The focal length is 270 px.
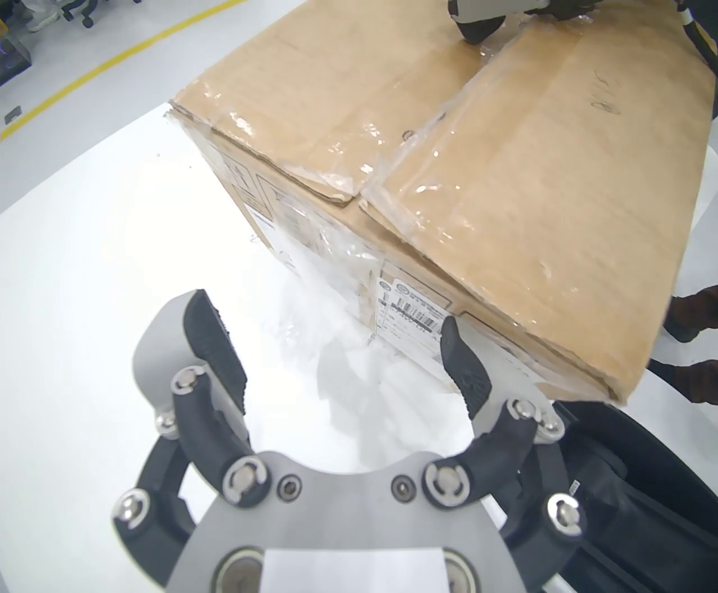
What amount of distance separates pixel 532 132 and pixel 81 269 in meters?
0.429

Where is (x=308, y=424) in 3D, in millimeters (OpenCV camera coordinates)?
(-36, 109, 235)

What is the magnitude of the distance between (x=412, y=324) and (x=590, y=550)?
66.8 centimetres

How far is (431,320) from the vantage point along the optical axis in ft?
0.451

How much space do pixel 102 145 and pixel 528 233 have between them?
20.44 inches

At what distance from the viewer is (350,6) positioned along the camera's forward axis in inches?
6.22

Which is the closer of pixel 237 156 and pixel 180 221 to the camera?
pixel 237 156

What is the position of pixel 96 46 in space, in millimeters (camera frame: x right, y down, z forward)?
(-1582, -1588, 1447)

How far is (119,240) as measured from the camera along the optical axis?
30.0 centimetres

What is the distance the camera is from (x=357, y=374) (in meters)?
0.247

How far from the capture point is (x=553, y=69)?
0.419 feet

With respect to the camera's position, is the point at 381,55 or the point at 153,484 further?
the point at 381,55

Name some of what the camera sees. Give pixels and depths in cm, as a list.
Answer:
- box (449, 140): 11.1 cm

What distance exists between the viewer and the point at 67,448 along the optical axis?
0.230 m

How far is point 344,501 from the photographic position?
57 millimetres

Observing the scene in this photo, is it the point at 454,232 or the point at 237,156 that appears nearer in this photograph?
the point at 454,232

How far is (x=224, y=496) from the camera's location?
0.058 metres

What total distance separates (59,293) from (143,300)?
0.110 metres
